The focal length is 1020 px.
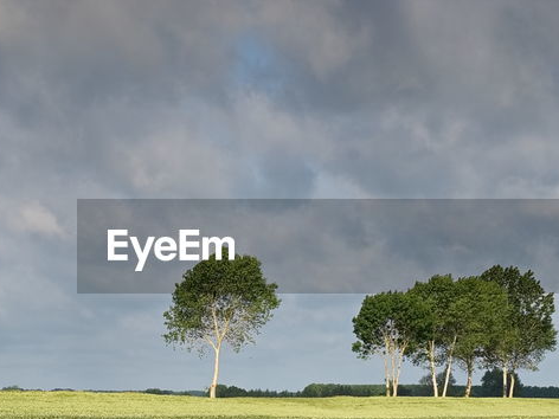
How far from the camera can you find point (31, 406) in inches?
2802

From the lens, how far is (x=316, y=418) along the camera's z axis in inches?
2953

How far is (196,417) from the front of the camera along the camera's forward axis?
68010mm

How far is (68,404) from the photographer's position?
249ft

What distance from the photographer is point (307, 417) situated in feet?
252
